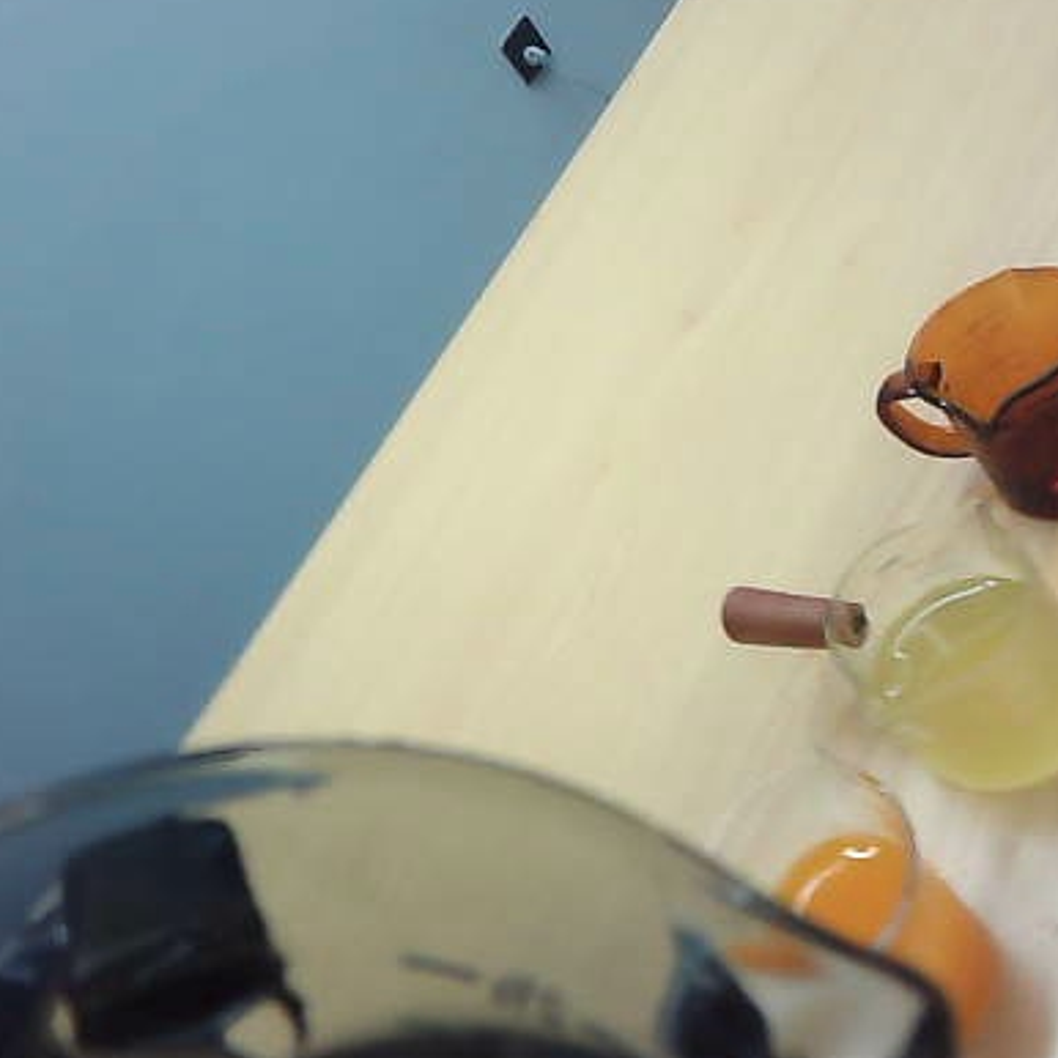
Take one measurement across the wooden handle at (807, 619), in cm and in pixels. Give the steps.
Physical size ~ 4.6 cm
Edges: (721, 612), (863, 625)
Apparent size = sqrt((863 - 721)**2 + (625 - 612)**2) = 143 px
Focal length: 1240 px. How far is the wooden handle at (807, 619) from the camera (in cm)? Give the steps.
Distance from the camera = focal length * physical size / apparent size = 1240 * 4.6 / 143 = 39.9 cm
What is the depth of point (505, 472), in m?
0.624
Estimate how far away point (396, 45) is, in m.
1.971
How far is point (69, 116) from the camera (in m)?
1.634
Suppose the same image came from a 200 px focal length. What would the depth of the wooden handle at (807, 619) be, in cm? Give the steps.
Distance from the camera = focal length * physical size / apparent size = 200 * 4.6 / 143 = 6.4 cm
